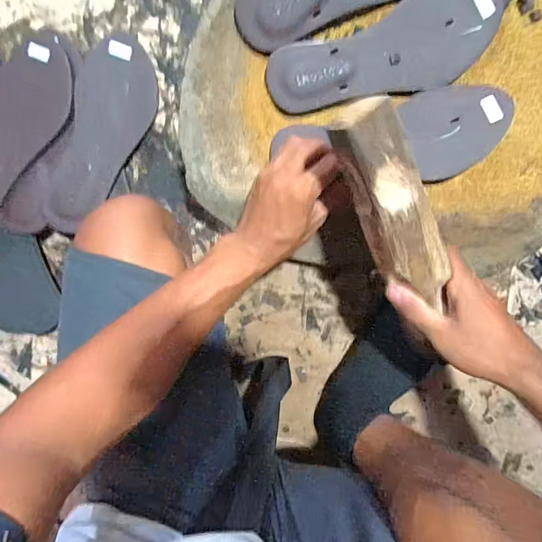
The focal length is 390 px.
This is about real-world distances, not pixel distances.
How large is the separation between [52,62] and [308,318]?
44.0 centimetres

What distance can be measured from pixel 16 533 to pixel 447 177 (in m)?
0.433

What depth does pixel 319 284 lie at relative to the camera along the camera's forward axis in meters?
0.519

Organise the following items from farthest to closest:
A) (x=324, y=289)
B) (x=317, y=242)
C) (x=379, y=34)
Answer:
(x=324, y=289), (x=317, y=242), (x=379, y=34)

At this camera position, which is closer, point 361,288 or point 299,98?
point 299,98

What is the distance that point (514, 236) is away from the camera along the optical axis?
1.334 ft

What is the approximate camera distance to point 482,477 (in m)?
0.276

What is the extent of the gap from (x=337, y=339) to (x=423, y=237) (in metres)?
0.246

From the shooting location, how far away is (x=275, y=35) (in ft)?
1.270

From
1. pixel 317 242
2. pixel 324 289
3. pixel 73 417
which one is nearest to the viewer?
pixel 73 417

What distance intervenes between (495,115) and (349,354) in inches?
13.06

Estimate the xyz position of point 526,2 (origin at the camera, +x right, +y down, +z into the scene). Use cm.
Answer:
(26.0, -27.3, 36.3)

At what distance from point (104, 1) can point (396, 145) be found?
432 mm

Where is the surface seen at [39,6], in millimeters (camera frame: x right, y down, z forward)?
(-286, -330, 490)

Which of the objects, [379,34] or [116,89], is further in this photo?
[116,89]

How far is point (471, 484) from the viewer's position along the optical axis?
0.899 feet

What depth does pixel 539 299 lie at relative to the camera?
0.490 metres

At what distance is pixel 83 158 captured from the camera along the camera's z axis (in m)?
0.484

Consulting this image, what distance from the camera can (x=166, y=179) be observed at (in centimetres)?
51.4

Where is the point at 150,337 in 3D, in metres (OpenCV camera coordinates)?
(-0.092, 0.051, 0.320)

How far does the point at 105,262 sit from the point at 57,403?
0.491 feet

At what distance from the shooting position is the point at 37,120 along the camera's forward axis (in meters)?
0.475

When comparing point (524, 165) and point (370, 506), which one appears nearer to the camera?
point (370, 506)
